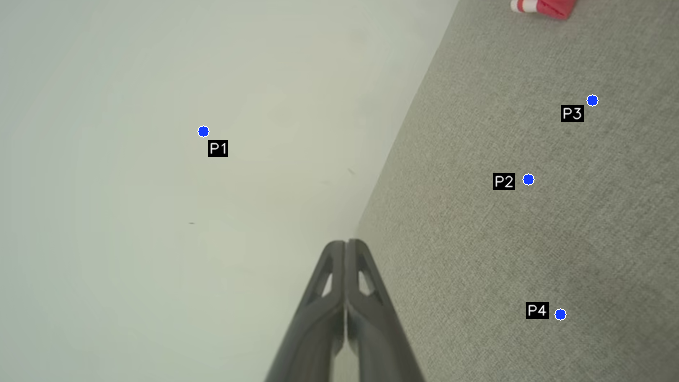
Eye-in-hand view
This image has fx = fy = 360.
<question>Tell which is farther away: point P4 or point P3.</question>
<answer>point P3</answer>
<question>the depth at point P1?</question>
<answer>57.6 cm</answer>
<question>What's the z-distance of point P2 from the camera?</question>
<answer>19.7 cm</answer>
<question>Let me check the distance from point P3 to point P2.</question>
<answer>4.8 cm</answer>
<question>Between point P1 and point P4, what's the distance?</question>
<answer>54.9 cm</answer>
